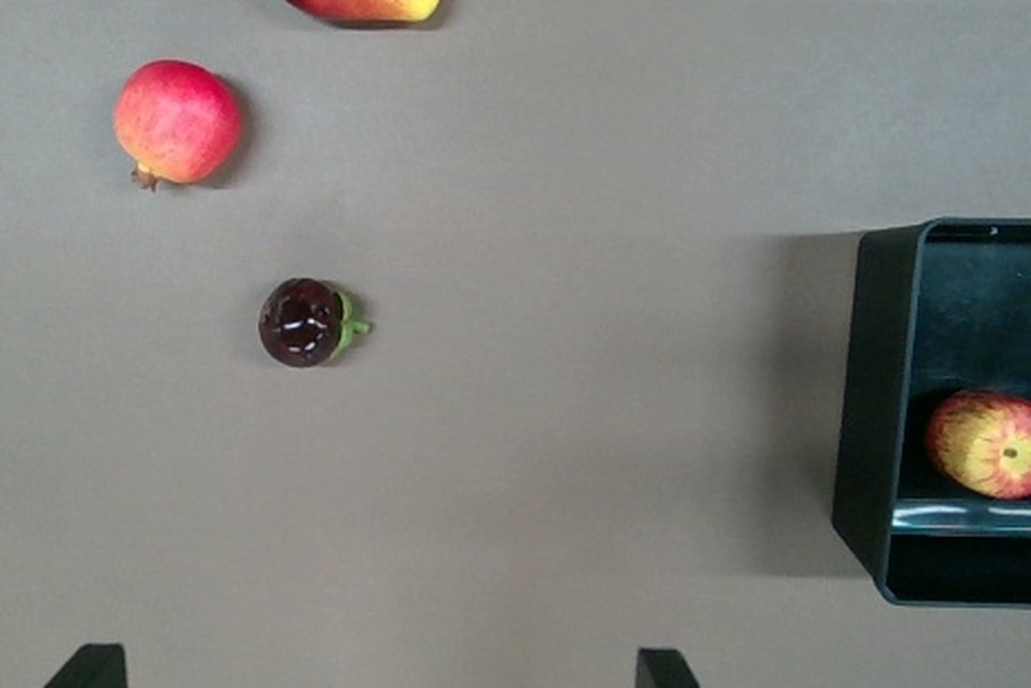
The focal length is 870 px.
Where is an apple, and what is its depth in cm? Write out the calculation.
Pixel: (996, 444)
Edges: (972, 491), (1019, 397)
Apparent span = √((1019 − 972)² + (491 − 397)²) = 105 px
Real span ≈ 6.8 cm
Depth = focal length × real span ÷ apparent span = 870 × 6.8 ÷ 105 = 56.3 cm
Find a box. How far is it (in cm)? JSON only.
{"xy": [862, 404], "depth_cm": 58.1}
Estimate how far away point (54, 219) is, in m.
0.63
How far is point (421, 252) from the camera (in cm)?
61.8
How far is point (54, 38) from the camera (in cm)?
60.6
